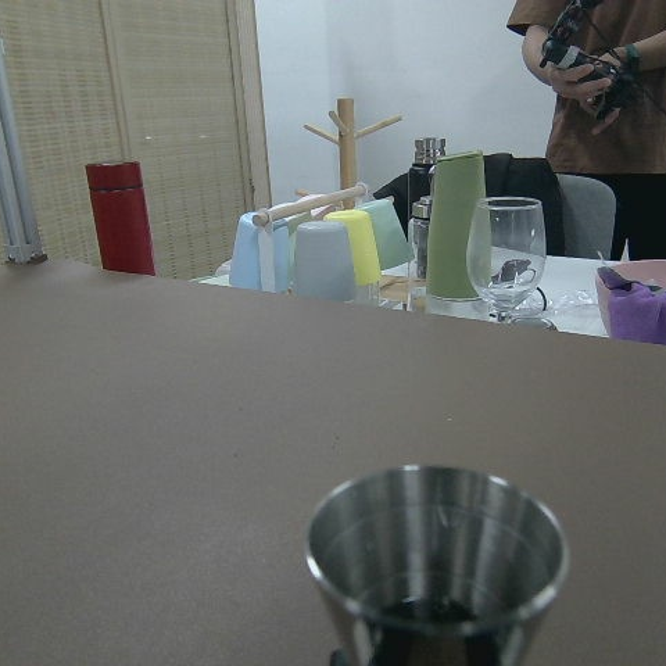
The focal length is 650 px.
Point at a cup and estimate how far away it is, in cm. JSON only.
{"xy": [439, 562], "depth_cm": 22.4}
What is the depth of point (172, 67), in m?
1.680
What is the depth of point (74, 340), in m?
0.554
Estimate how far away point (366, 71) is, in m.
2.507
